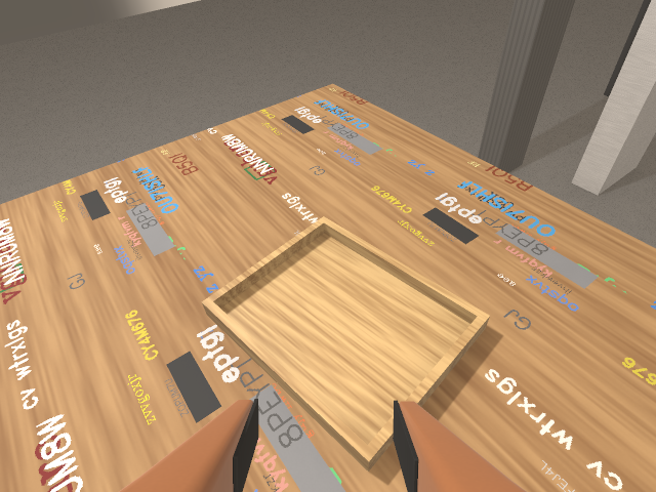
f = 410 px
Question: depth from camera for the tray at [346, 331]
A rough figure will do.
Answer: about 9in

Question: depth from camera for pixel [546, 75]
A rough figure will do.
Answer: about 62in

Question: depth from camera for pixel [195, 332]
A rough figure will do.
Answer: about 9in

